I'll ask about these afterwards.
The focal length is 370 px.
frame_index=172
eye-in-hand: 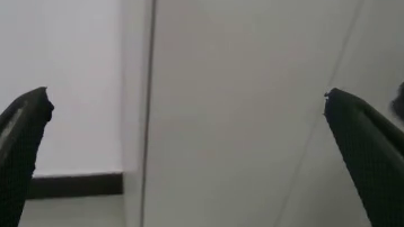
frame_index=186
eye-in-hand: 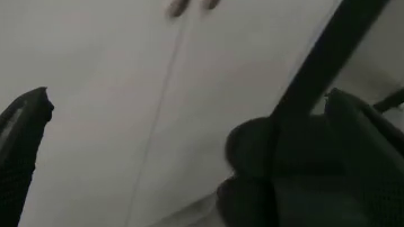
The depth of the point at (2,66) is 26.4 centimeters.
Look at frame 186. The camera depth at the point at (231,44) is 46.8 centimeters.
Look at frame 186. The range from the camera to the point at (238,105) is 56.7 centimeters.
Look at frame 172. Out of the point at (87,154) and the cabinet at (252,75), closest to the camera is the cabinet at (252,75).
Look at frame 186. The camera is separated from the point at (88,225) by 48.4 centimeters.
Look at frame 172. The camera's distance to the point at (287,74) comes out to 53.6 centimeters.
